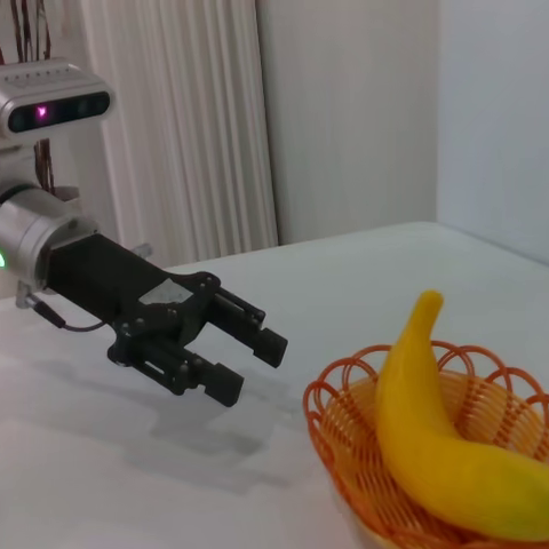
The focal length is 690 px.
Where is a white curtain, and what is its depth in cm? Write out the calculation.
Location: (172, 127)
Opposite edges: (104, 135), (263, 119)
Size in the image = sqrt((263 - 104)^2 + (135 - 119)^2) = 160 px
Real size ≈ 42.2 cm
Depth = focal length * real size / size in the image = 690 * 42.2 / 160 = 182.0 cm
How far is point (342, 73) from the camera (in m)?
1.436
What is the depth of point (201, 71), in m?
1.806
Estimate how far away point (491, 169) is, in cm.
72.4
